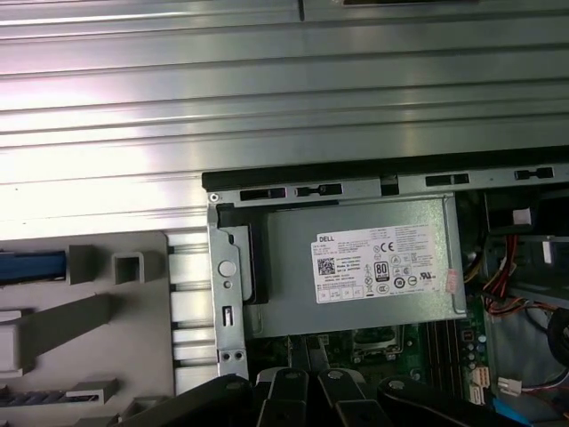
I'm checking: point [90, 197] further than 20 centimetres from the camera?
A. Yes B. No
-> A
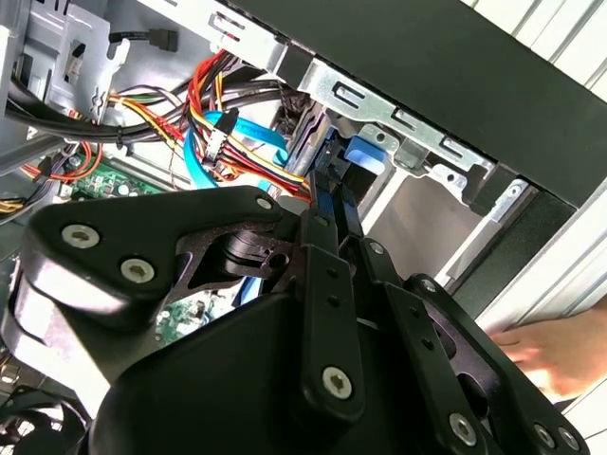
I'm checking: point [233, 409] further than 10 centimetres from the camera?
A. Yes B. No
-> B
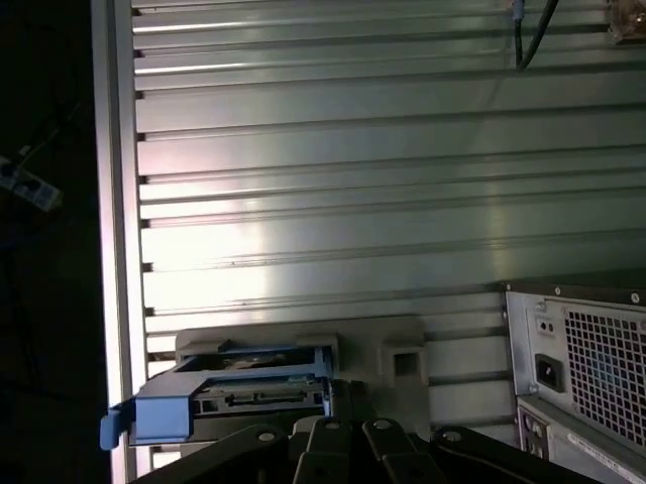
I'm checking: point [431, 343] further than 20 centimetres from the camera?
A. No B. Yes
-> B
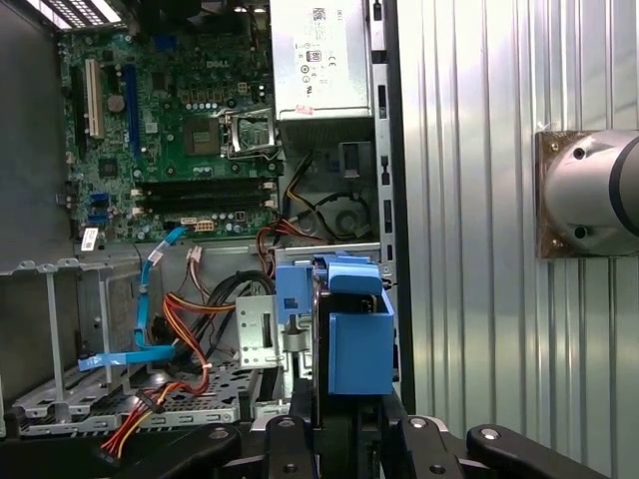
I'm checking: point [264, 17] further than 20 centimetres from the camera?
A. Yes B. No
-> A
